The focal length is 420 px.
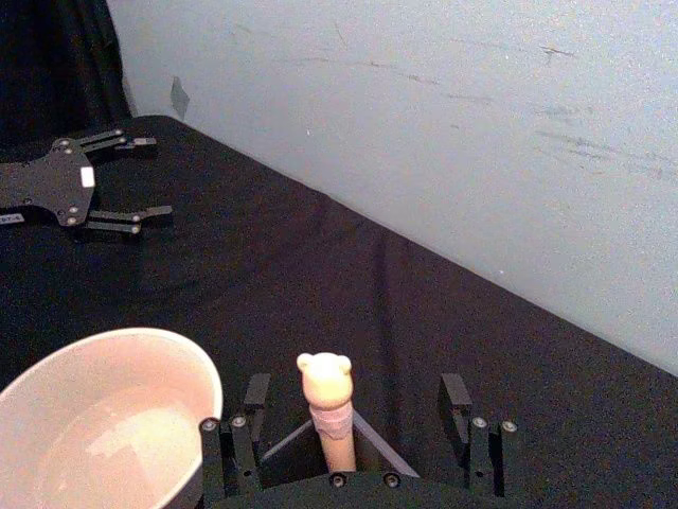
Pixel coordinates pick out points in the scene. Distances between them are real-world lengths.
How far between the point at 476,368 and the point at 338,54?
34.8 cm

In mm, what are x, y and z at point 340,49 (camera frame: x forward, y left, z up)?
(446, -4, 221)

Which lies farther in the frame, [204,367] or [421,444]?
[421,444]

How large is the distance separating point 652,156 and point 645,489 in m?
0.227

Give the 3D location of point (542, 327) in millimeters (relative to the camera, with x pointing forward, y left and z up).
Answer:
(379, -188, -66)

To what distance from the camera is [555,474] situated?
10.97 inches

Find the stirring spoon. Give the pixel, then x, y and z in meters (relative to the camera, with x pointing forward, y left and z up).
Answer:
[324,395], at (0.153, 0.004, -0.051)

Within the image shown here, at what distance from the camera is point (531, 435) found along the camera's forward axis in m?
0.299

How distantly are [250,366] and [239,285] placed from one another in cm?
10.1

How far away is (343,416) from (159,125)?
0.734 metres

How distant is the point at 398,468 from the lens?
160 mm

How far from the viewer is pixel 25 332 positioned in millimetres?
368

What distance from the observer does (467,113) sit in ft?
1.245

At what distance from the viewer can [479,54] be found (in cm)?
34.9

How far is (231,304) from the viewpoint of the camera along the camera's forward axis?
0.400 metres

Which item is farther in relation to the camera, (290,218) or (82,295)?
(290,218)

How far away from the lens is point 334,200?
1.794 ft

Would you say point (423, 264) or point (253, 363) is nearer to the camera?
point (253, 363)
